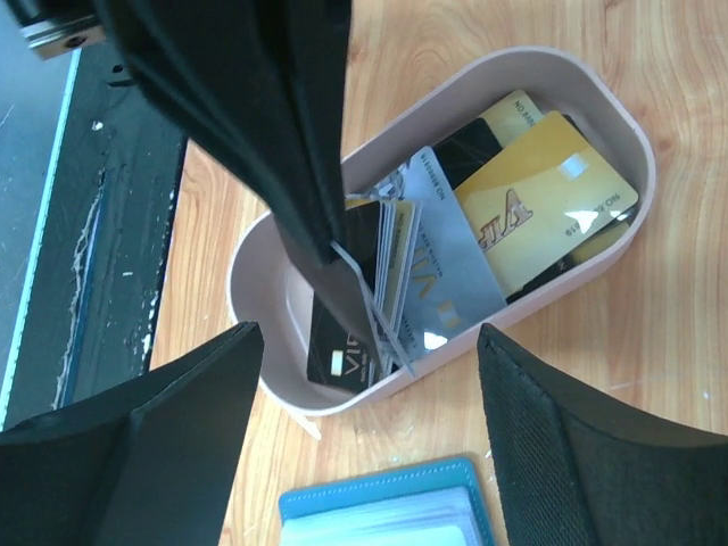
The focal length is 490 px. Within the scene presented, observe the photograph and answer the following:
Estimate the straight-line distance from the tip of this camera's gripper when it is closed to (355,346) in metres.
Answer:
0.072

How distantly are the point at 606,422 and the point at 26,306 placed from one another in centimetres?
40.2

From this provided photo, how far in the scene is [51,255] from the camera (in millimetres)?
359

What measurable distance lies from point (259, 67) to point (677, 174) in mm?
191

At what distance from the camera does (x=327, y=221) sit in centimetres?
14.3

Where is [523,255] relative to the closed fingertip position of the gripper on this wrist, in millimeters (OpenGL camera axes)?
(68, 26, -55)

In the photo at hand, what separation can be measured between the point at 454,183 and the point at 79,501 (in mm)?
190

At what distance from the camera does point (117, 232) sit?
339mm

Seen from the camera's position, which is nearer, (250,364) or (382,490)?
(250,364)

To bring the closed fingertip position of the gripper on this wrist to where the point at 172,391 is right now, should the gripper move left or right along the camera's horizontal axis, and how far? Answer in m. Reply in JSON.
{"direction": "left", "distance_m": 0.036}

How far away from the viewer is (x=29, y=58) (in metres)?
0.418

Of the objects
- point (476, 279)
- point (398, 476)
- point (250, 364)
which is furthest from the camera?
point (398, 476)

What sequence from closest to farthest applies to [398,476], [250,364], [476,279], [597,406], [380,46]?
1. [597,406]
2. [250,364]
3. [476,279]
4. [398,476]
5. [380,46]

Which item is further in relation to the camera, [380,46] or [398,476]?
[380,46]

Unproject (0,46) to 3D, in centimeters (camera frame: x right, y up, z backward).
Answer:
(-31.9, 20.0, -43.9)

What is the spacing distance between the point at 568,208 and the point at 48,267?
350mm

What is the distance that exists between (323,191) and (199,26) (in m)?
0.055

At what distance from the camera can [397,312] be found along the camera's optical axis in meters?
0.218

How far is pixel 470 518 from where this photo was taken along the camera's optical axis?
0.202 meters

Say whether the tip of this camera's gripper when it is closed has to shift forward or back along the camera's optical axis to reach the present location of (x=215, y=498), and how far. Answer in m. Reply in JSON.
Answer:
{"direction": "back", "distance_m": 0.037}

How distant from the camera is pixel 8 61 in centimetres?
43.0

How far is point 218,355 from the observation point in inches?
4.54

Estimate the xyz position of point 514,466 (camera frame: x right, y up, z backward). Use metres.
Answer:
(0.031, -0.040, -0.100)

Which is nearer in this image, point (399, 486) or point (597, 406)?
point (597, 406)

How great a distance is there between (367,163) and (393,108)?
0.180 feet

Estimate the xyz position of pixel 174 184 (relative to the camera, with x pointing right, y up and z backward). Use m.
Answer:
(-0.125, 0.058, -0.328)

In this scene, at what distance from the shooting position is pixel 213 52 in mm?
94
